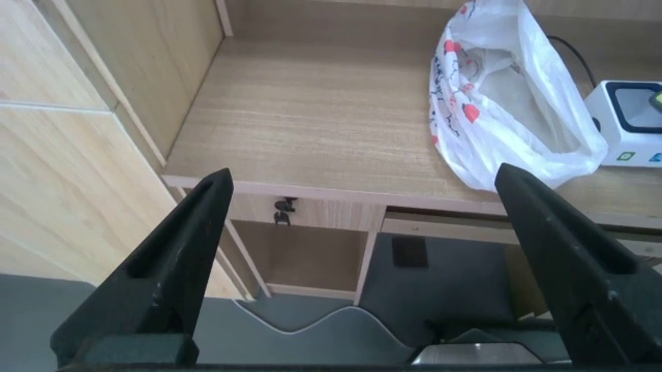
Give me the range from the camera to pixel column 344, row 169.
Approximately 46.8 cm
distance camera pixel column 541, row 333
Approximately 103.5 cm
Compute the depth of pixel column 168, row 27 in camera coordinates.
Approximately 45.3 cm
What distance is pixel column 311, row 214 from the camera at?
Approximately 54.1 cm
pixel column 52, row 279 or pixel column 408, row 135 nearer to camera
Pixel column 408, row 135
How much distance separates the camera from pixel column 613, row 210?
Approximately 44.9 cm
